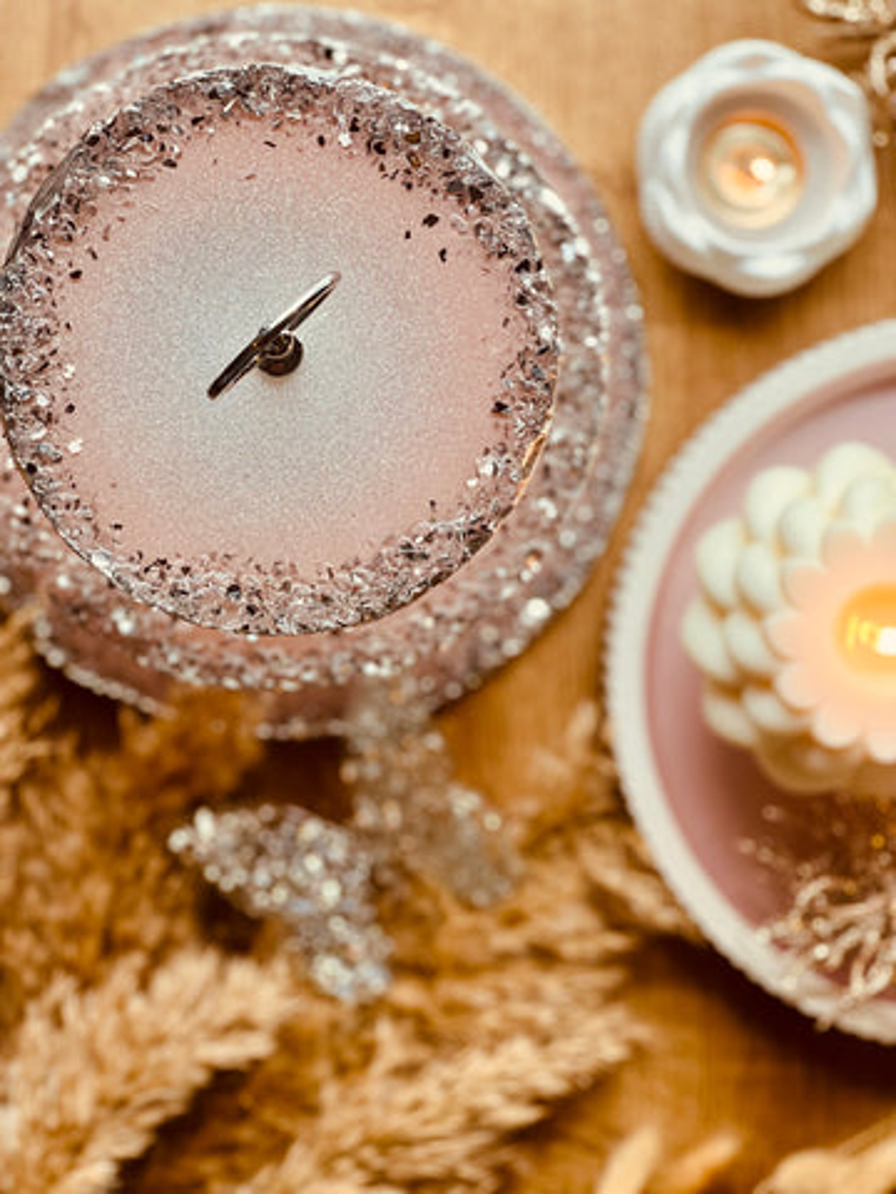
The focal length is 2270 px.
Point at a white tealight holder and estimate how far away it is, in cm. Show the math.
Position in the image: (757, 167)
Endpoints: (723, 287), (790, 50)
Apparent size = √((790 − 723)² + (287 − 50)²) = 246 px
Real size ≈ 7.5 cm
Depth = focal length × real size ÷ apparent size = 2270 × 7.5 ÷ 246 = 69.2 cm
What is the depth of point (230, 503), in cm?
51.5
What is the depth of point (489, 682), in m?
0.71
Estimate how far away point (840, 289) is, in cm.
71.0
